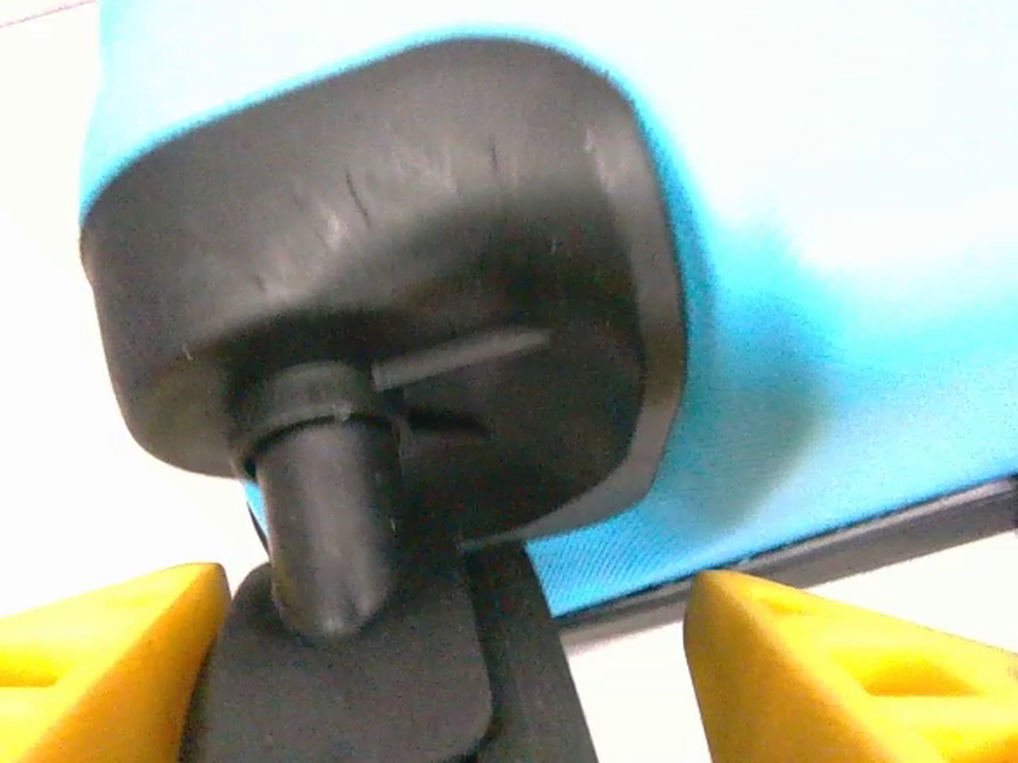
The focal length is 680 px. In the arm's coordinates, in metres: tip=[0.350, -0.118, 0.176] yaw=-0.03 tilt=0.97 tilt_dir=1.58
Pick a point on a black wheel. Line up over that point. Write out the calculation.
Black wheel: at (352, 624)
Spot straight below the gripper: (460, 602)
Offset right in the image: about -0.010 m
Offset up in the image: about -0.006 m
Image right, in the arm's axes = (cos(yaw), sin(yaw)) = (cos(-0.03), sin(-0.03)) = (1.000, -0.030)
Image up, in the arm's axes = (-sin(yaw), cos(yaw)) = (0.030, 1.000)
Move = offset right * image right + offset up * image up = -0.010 * (1.000, -0.030) + (-0.006) * (0.030, 1.000) = (-0.010, -0.006) m
Target = tip + move = (0.350, -0.118) + (-0.010, -0.006) = (0.340, -0.124) m
Length of the move = sqrt((-0.010)^2 + (-0.006)^2) = 0.012 m
Lined up before the move (within 0.02 m)? 0.012 < 0.02, so yes
